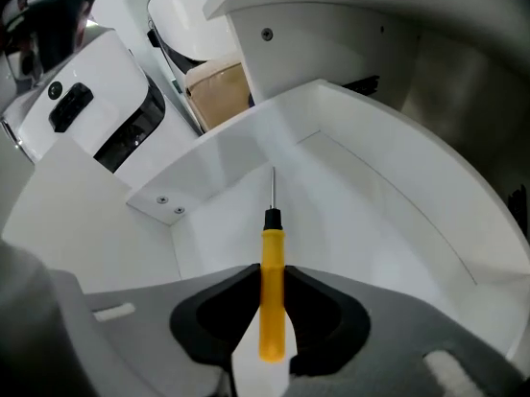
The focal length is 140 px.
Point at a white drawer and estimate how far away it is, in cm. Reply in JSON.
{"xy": [378, 204], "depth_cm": 13.5}
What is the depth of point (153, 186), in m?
0.151
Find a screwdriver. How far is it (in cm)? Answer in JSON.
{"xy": [270, 276], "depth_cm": 10.2}
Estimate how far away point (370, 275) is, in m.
0.111
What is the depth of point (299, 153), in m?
0.191
